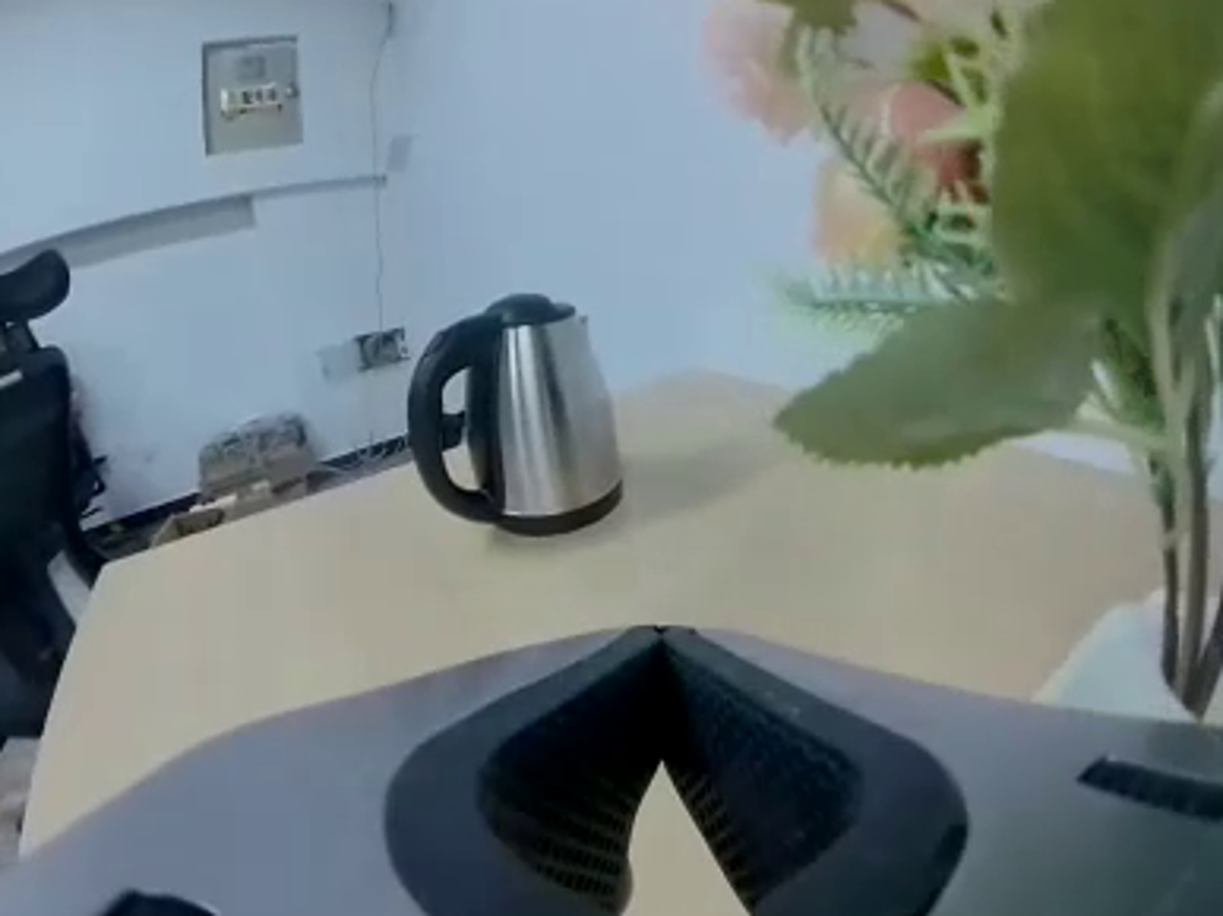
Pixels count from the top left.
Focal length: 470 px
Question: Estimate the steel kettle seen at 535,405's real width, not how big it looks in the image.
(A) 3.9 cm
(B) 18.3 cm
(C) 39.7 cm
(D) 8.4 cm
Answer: (B) 18.3 cm

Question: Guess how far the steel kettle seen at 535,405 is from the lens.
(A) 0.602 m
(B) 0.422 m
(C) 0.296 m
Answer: (B) 0.422 m

